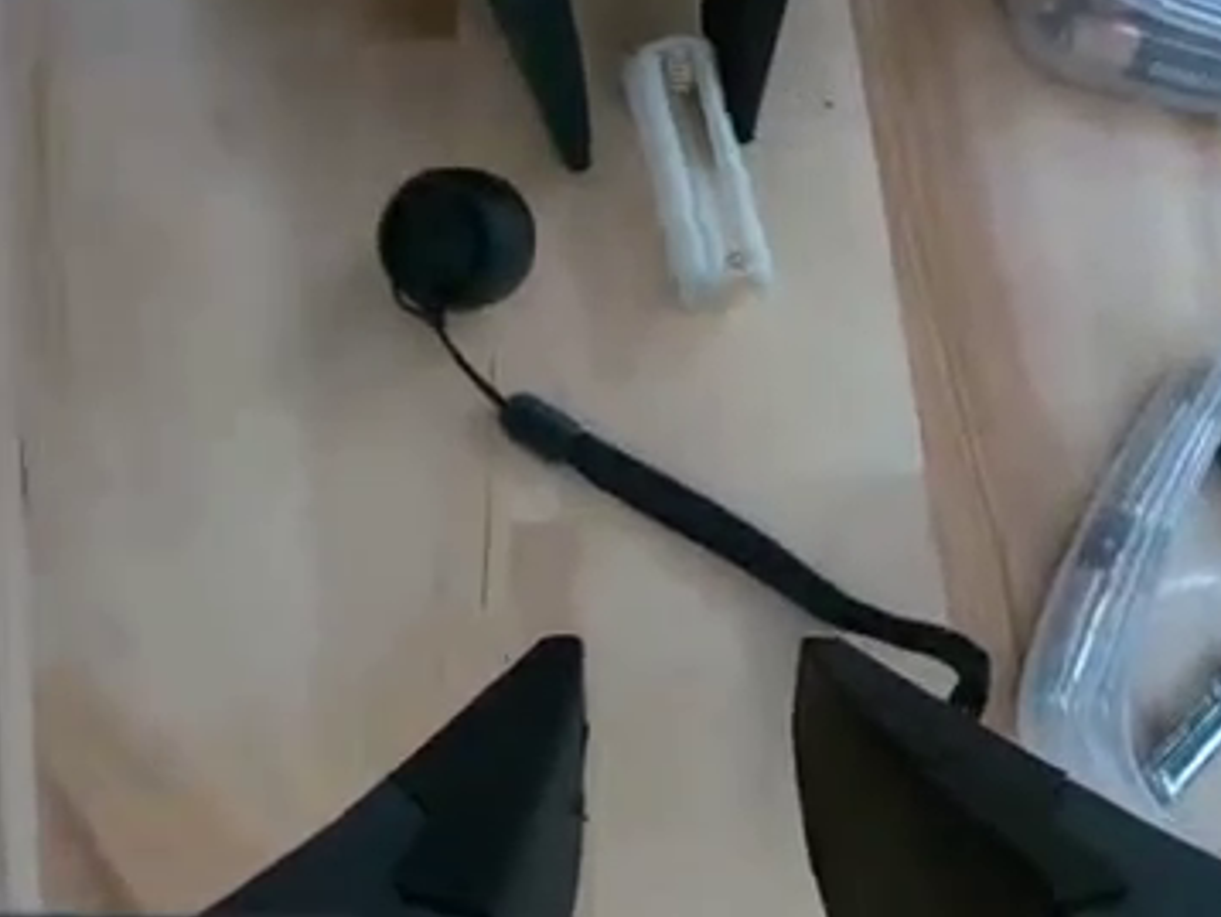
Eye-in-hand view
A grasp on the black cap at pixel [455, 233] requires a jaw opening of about 3 centimetres.
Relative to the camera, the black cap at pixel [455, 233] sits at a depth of 21 centimetres.
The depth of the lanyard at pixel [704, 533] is 23 centimetres.
